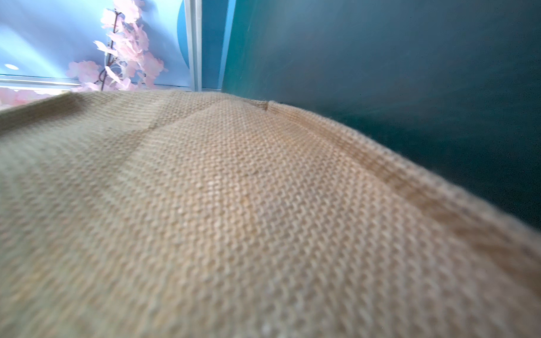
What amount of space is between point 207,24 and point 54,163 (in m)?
0.518

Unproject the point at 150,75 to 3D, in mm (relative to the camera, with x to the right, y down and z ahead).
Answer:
(-310, -225, 503)

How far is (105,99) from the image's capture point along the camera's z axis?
104 mm

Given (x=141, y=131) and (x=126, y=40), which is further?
(x=126, y=40)

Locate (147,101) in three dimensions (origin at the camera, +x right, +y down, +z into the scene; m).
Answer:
(-0.068, -0.035, 0.107)

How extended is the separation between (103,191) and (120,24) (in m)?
0.516

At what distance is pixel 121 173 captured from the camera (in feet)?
0.211

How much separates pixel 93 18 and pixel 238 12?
328 millimetres

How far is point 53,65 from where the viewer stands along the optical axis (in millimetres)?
516

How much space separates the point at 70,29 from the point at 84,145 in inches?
24.36

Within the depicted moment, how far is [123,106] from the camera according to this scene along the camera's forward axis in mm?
101

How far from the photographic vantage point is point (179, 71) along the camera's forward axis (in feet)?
1.936

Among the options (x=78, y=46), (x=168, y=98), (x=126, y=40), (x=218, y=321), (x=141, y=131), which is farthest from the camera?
(x=78, y=46)

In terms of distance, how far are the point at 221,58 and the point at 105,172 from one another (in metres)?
0.595

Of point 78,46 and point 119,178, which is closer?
point 119,178

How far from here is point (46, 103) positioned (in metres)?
0.090

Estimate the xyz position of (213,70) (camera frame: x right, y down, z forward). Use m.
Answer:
(-0.176, -0.282, 0.601)

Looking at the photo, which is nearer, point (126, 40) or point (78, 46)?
point (126, 40)

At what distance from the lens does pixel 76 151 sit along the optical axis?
6.8cm

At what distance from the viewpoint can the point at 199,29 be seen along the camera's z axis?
0.423 m

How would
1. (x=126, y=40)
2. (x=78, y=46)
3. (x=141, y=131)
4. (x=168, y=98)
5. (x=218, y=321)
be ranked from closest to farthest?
(x=218, y=321), (x=141, y=131), (x=168, y=98), (x=126, y=40), (x=78, y=46)

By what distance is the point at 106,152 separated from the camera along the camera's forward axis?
0.230ft

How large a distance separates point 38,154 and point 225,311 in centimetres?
7.7
